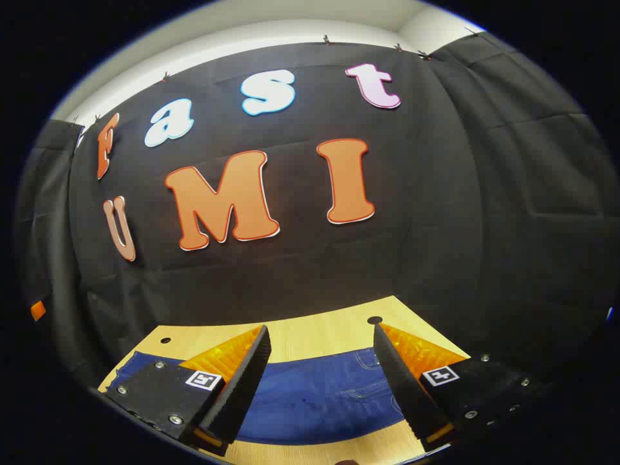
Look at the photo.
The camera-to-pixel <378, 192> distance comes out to 43 centimeters.
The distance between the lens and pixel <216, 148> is 35 centimeters.
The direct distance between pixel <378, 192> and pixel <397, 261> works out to 22 centimeters.
